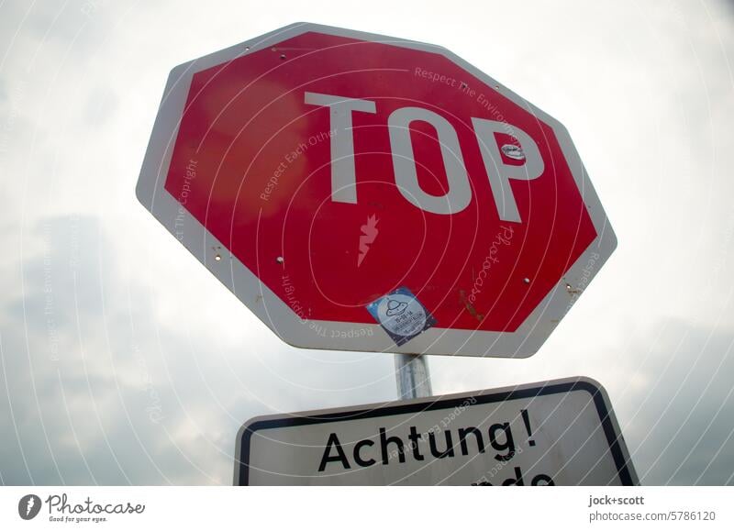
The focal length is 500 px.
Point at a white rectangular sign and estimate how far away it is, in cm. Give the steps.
Location: (446, 441)
Edges: (237, 449), (619, 433)
Span in pixels = sqrt((619 - 237)^2 + (449 - 433)^2) = 382 px
Physical span: about 59.0 cm
Distance from the camera = focal length * physical span / span in pixels = 500 * 59.0 / 382 = 77.2 cm
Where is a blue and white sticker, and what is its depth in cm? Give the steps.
Location: (401, 315)
Edges: (370, 303), (429, 327)
Span in pixels = sqrt((429 - 370)^2 + (327 - 303)^2) = 64 px
Physical span: about 10.5 cm
Distance from the camera = focal length * physical span / span in pixels = 500 * 10.5 / 64 = 82.0 cm
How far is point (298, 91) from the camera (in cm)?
105.4
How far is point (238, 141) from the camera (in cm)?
94.7
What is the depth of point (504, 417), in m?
0.793
